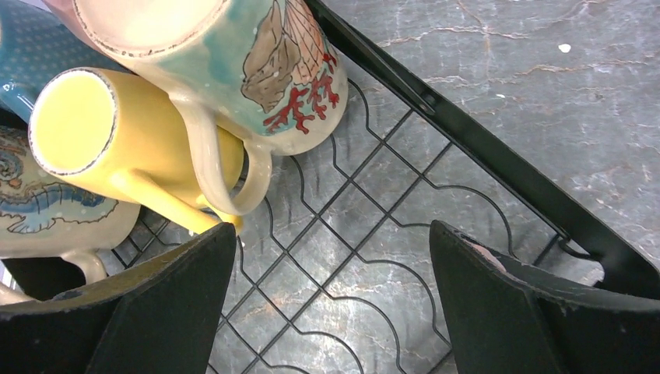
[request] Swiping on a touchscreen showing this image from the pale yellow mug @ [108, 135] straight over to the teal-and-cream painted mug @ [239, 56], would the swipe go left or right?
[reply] Right
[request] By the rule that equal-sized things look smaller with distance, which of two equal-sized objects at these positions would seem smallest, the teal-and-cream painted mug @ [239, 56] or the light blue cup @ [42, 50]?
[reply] The light blue cup
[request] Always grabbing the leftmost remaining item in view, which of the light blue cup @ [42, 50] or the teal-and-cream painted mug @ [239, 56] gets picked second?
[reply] The teal-and-cream painted mug
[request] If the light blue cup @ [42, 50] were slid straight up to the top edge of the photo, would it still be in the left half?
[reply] Yes
